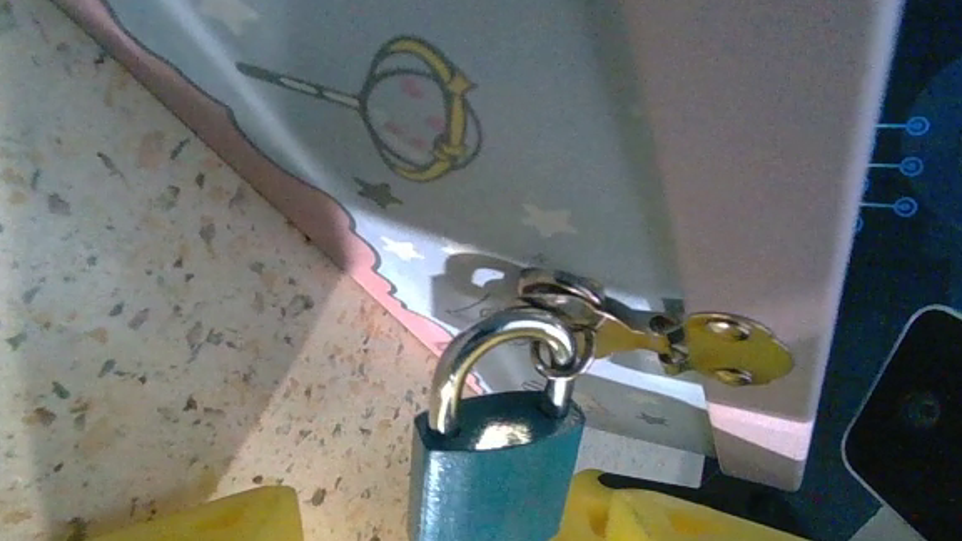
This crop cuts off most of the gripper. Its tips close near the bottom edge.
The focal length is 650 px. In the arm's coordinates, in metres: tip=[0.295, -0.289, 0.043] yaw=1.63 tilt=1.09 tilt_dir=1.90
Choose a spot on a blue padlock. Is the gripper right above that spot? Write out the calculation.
Blue padlock: pixel (495, 475)
Going straight down, the gripper lands at: (421, 511)
Error right in the picture ≈ 0.002 m
Error up in the picture ≈ 0.008 m
Picture right, in the arm's axes = (cos(yaw), sin(yaw)) = (cos(1.63), sin(1.63)) = (-0.059, 0.998)
Picture up, in the arm's axes = (-sin(yaw), cos(yaw)) = (-0.998, -0.059)
Move = error right · picture right + error up · picture up = 0.002 · (-0.059, 0.998) + 0.008 · (-0.998, -0.059) = (-0.008, 0.002) m
Goal = tip + move = (0.295, -0.289) + (-0.008, 0.002) = (0.287, -0.287) m
Length of the move = √((-0.008)² + 0.002²) = 0.008 m
Lined up (within 0.02 m)? 0.008 < 0.02, so yes
